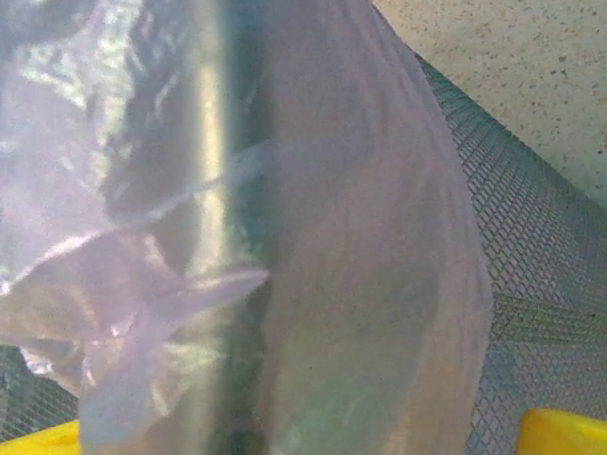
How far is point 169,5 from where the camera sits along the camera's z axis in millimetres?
60

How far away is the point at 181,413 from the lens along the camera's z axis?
0.187 feet

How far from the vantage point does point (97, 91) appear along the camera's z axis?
2.47 inches

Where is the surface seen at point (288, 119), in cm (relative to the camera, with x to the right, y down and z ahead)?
(-0.2, -1.3, 6.5)

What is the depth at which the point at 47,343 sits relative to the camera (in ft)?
0.219

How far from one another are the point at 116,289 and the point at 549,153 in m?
0.305

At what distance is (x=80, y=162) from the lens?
0.063 m

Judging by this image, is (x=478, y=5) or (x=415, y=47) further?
(x=415, y=47)

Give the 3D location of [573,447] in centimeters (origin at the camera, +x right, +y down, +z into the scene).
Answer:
(3.9, 3.2, 7.2)

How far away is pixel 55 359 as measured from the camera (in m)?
0.068

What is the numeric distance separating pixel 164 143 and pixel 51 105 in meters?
0.016

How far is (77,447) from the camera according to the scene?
75 millimetres

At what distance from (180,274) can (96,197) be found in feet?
0.044

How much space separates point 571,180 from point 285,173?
282 mm

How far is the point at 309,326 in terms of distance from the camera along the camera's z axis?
65mm

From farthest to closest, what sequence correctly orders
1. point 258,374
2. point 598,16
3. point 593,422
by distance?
point 598,16 → point 593,422 → point 258,374

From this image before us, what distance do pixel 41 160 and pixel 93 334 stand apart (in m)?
0.022

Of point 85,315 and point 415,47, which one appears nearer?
point 85,315

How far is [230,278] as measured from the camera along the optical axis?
59 mm

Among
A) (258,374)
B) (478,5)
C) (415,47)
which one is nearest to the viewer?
(258,374)

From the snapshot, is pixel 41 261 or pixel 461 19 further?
pixel 461 19

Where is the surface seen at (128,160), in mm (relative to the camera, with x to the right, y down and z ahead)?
(-20, -8, 61)
